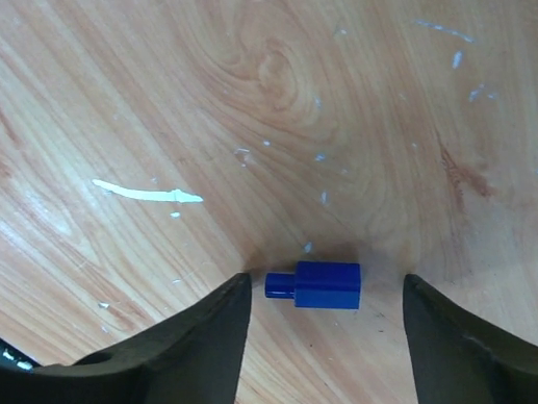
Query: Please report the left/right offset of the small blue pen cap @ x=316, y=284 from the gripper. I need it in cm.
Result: Approximately 0.2 centimetres to the right.
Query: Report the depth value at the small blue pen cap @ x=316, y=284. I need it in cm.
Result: 14.0 centimetres.
